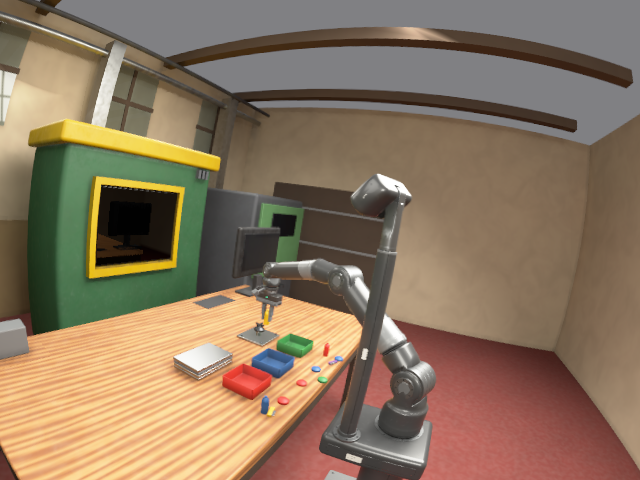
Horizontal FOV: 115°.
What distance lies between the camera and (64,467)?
18.32 inches

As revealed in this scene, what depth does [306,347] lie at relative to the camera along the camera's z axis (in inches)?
57.87

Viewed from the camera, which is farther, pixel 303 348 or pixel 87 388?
pixel 303 348

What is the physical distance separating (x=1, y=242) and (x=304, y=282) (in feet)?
13.178

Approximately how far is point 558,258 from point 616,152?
1.772m

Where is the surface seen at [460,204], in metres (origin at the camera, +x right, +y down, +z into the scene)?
(2.046, -0.517, 4.327)

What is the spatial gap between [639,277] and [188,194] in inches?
176.97

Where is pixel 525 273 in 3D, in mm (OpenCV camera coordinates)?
(2996, 488, 3976)

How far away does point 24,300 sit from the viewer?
2296mm

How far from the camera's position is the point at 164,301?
105.25 inches

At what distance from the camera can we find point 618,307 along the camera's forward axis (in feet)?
7.567

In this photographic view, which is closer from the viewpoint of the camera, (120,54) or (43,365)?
(43,365)

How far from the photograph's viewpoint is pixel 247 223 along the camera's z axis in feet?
11.854

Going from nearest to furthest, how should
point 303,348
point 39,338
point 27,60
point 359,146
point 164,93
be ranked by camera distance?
point 39,338 → point 303,348 → point 27,60 → point 164,93 → point 359,146

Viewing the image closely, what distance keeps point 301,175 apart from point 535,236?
3.832 meters

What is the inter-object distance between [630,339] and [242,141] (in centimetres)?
626.9

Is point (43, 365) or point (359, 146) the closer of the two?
point (43, 365)

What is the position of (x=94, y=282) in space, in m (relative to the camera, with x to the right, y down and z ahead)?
(-1.674, 0.315, 1.948)

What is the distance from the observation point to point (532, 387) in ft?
8.853

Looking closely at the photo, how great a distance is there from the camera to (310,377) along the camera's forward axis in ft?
4.171

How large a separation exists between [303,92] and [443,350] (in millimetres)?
3998

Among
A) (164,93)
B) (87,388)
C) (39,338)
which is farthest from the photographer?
(164,93)

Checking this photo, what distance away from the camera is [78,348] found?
101.6 cm
